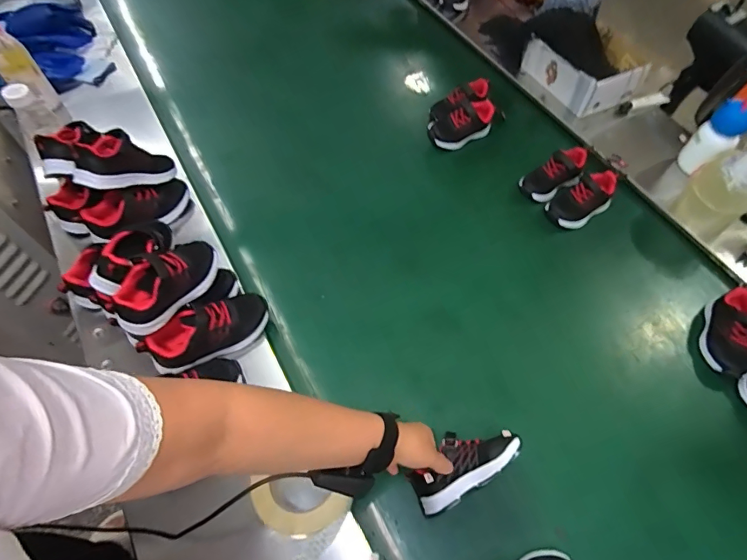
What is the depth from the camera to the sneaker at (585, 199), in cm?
84.3
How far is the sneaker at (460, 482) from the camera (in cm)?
58.5
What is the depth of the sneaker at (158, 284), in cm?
58.7
